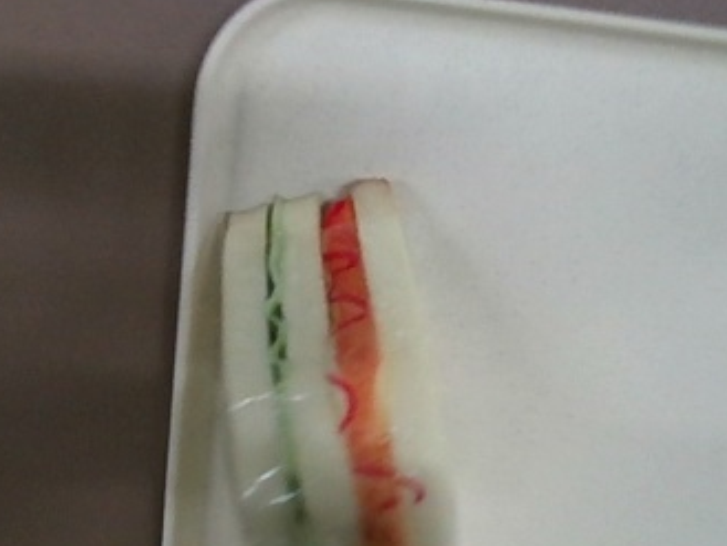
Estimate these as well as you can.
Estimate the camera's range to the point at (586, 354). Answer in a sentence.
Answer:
The distance between the lens and the point at (586, 354) is 26 centimeters.
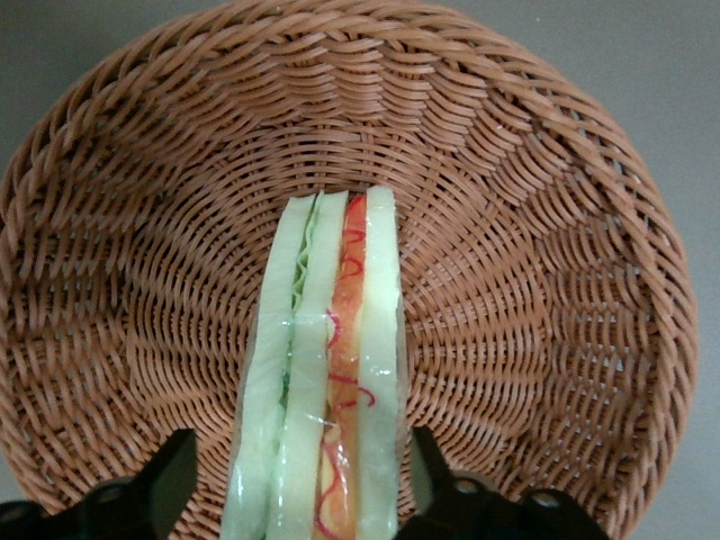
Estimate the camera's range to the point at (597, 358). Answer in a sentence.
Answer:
The distance between the lens and the point at (597, 358) is 19 centimeters.
